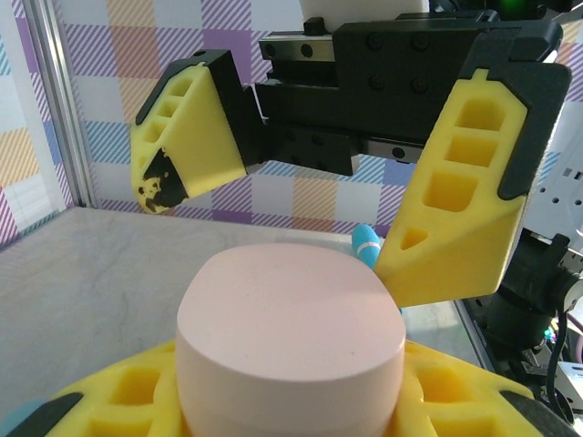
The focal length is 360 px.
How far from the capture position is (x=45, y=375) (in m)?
0.371

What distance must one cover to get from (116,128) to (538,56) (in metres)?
0.779

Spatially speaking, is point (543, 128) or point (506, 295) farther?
point (506, 295)

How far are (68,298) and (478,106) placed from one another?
53.7cm

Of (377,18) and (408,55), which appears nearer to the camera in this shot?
(408,55)

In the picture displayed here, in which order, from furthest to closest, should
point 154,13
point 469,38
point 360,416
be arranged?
point 154,13 → point 469,38 → point 360,416

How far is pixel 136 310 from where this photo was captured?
46.5 centimetres

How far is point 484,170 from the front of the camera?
0.083 metres

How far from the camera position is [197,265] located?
565 mm

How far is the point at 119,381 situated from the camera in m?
0.064

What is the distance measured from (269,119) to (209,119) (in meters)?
0.039

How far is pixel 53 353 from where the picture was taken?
39.7cm

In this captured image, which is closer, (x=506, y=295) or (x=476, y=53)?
(x=476, y=53)

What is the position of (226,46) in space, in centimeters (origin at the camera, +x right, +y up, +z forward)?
(-10.8, 31.1, 63.9)

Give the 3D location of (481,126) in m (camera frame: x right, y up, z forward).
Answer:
(0.052, 0.025, 0.095)

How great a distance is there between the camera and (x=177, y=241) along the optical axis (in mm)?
628

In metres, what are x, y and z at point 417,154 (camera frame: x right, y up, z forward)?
(0.056, 0.028, 0.153)

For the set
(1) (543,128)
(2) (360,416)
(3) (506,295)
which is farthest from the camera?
(3) (506,295)

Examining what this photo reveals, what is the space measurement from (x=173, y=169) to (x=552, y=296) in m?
0.389

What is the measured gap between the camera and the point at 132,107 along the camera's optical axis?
71.0 centimetres

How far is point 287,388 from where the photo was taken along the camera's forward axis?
45 mm

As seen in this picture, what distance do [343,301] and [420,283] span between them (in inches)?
1.23

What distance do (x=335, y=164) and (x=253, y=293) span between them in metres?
0.122
